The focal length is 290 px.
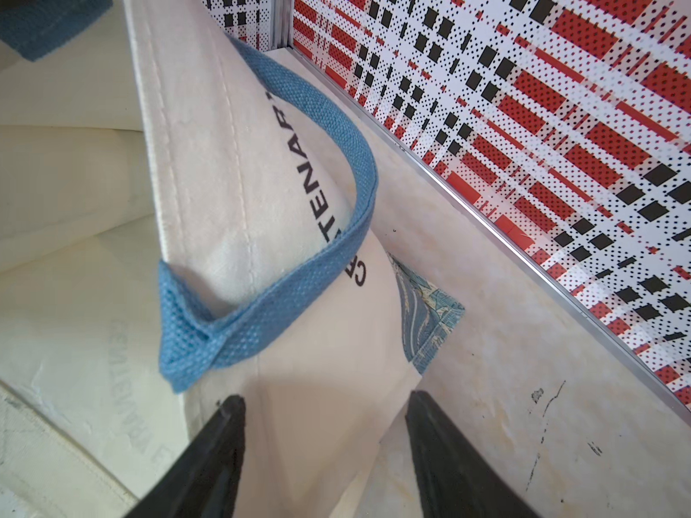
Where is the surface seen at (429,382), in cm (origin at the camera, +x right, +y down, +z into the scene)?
(9.9, 14.0, 36.3)

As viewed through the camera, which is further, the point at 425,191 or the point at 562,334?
the point at 425,191

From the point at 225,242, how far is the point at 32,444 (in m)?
0.30

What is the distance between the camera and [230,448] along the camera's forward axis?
0.08 meters

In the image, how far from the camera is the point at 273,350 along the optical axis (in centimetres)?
11.1

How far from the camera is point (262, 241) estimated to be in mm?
109

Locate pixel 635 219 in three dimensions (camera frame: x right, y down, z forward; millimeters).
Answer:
(374, -48, 408)

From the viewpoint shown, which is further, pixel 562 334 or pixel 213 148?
pixel 562 334

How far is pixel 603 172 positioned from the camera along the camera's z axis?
409 millimetres

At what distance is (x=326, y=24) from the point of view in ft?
1.97

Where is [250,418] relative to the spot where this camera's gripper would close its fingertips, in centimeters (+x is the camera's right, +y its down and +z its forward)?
(-2.5, 0.0, 0.1)

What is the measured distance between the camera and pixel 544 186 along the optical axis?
0.46m

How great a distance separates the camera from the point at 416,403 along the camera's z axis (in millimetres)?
95

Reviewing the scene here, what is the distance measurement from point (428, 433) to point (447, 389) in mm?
312

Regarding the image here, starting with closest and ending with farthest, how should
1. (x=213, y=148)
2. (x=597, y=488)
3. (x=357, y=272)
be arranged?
(x=213, y=148) → (x=357, y=272) → (x=597, y=488)

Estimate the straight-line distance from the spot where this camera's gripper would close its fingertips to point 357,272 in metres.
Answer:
0.08

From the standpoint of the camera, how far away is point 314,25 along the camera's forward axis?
0.62 meters

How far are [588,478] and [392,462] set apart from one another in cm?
24.2

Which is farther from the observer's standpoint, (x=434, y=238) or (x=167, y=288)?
(x=434, y=238)

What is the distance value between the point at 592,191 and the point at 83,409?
0.64m

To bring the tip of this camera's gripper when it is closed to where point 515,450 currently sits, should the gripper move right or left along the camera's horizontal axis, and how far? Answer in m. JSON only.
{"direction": "right", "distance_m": 0.200}

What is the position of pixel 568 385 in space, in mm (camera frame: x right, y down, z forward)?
(305, 163, 428)

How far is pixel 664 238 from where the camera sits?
396mm

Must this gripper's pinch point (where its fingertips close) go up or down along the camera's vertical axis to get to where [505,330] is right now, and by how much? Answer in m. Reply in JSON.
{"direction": "down", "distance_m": 0.048}

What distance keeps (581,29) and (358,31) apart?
14.10 inches

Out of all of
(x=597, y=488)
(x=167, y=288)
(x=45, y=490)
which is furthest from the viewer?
(x=597, y=488)

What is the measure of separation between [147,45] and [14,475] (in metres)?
0.33
